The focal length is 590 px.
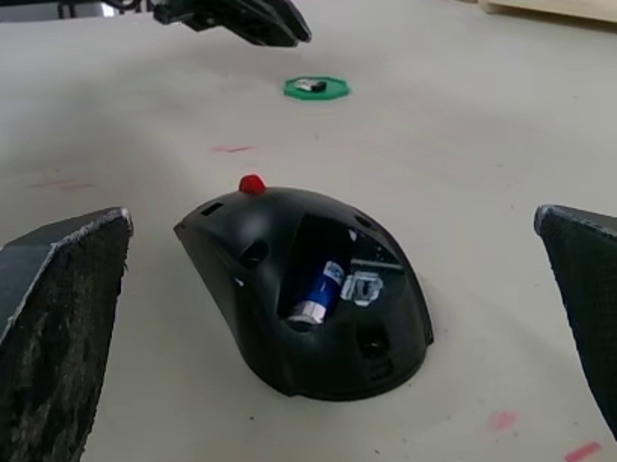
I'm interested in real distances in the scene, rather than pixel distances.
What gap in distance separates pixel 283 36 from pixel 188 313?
0.275 m

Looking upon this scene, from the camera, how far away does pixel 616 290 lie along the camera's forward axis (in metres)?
0.084

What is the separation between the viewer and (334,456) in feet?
0.513

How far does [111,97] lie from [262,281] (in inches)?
11.62

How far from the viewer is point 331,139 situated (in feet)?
1.157

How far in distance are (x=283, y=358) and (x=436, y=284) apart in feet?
0.257

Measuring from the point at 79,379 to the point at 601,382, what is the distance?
0.238 feet

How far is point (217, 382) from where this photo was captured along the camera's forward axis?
0.180 meters

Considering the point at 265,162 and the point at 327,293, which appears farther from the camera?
the point at 265,162

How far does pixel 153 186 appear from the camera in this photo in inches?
11.58

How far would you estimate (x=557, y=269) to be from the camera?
10.2 centimetres

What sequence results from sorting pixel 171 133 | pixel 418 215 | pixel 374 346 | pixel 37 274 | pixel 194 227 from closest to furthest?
pixel 37 274
pixel 374 346
pixel 194 227
pixel 418 215
pixel 171 133

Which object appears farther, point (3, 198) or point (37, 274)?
point (3, 198)

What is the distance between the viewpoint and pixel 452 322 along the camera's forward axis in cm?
20.5

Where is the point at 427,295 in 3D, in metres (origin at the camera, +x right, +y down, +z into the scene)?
(0.042, 0.023, 0.218)

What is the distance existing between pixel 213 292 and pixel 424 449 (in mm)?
84

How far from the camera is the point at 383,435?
0.535 feet

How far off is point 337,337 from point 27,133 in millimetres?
281

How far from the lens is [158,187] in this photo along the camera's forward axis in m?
0.294

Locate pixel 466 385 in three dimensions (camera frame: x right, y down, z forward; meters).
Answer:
(0.046, 0.045, 0.180)

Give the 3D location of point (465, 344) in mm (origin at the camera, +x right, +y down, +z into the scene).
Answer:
(50, 36, 195)

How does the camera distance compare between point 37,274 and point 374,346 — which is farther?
point 374,346

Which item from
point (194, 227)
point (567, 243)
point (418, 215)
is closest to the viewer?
point (567, 243)
